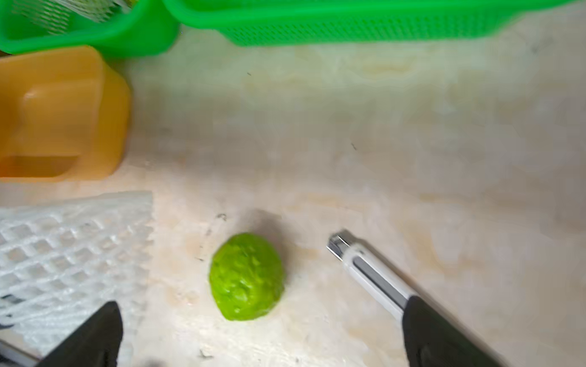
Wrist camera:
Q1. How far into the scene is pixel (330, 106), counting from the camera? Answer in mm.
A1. 313 mm

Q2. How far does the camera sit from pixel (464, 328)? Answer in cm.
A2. 26.8 cm

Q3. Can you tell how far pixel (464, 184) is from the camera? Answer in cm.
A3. 28.2 cm

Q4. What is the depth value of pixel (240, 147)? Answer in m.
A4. 0.323 m

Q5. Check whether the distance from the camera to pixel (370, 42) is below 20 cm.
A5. no

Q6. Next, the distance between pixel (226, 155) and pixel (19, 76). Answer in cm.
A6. 35.1 cm

